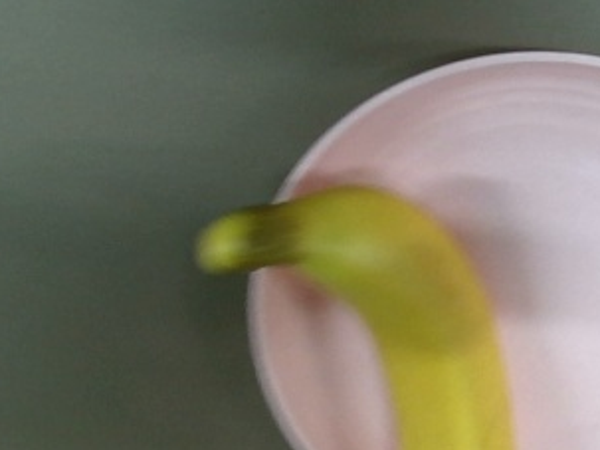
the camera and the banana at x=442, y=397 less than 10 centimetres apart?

nope

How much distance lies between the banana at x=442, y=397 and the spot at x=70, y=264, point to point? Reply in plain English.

About 16.8 centimetres, straight-line.

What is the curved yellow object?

A banana.

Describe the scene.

A yellow banana lies over a round, pale pink dish, with its stem end sticking out past the rim. The dish sits on a plain grey-green surface. The picture is somewhat blurry, and both objects are cut off by the frame.

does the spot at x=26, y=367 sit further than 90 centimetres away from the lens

nope

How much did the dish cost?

I can't tell its price from the photo.

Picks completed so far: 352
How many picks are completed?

352 picks.

